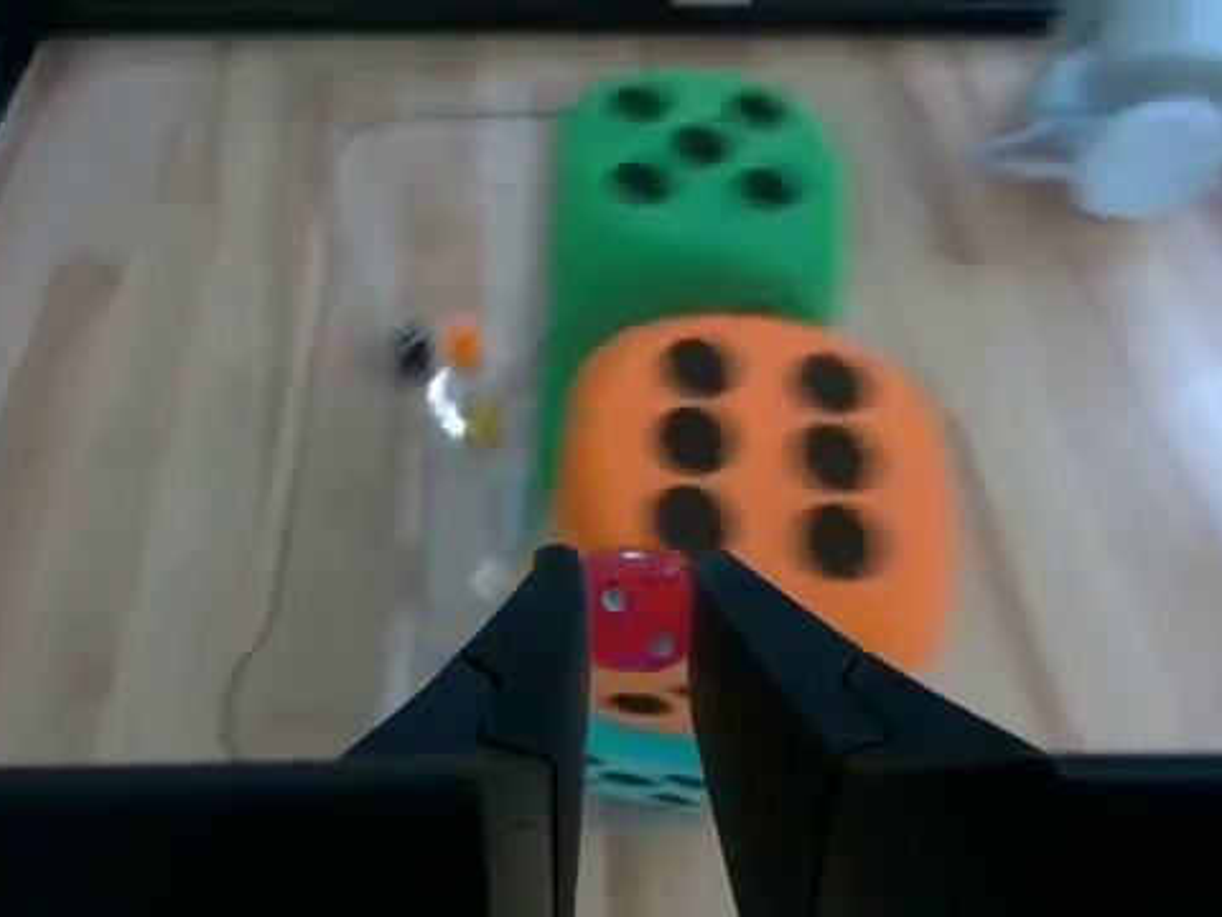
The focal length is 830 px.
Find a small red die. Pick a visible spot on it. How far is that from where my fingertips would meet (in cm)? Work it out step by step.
Where the fingertips would meet: at (650, 601), depth ≈ 10.9 cm
Small red die: at (642, 589), depth ≈ 10.6 cm
Forward = object depth − fingertip depth = 10.6 − 10.9 = -0.3 cm
Right of the fingertips ≈ -0.1 cm
Down from the fingertips ≈ -0.2 cm
Total distance = √(forward² + right² + down²) = √((-0.3)² + (-0.1)² + (-0.2)²) = 0.4 cm
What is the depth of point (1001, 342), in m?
0.402
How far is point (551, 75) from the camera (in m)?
0.506
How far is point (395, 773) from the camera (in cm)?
3.6
